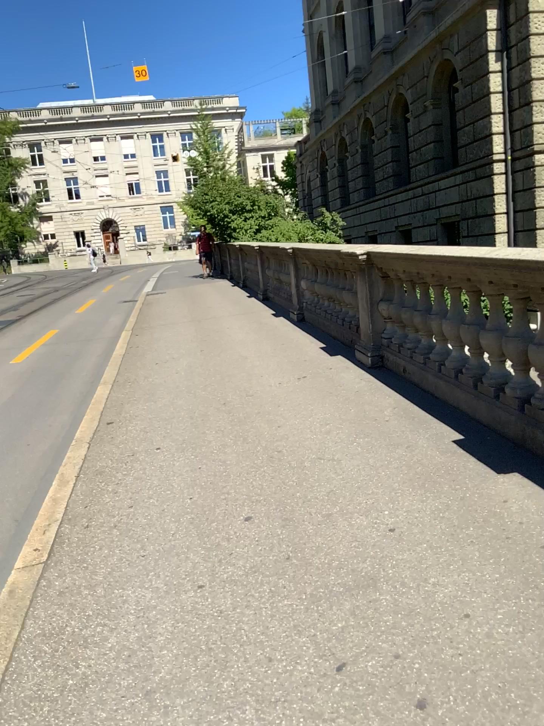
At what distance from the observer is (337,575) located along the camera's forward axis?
242 centimetres

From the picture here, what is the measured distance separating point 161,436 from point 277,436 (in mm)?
878

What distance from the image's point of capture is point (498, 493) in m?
2.84

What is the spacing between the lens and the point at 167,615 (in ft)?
7.59

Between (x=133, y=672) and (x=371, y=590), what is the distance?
0.90 m

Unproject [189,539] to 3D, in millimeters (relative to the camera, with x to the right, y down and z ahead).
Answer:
(-395, 844, 2863)

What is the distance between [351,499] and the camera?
3.04 m

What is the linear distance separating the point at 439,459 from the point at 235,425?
1.60m

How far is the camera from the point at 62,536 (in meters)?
3.03

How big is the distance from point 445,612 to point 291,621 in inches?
21.3

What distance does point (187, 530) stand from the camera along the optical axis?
2.95 m

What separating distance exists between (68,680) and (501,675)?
139 centimetres

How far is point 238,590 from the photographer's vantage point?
2.42 m

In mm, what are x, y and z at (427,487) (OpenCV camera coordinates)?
(775, 635, 3023)

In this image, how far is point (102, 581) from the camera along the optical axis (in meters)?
2.59

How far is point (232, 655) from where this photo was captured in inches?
80.7

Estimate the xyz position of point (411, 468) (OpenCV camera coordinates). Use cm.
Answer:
(75, 58, 329)
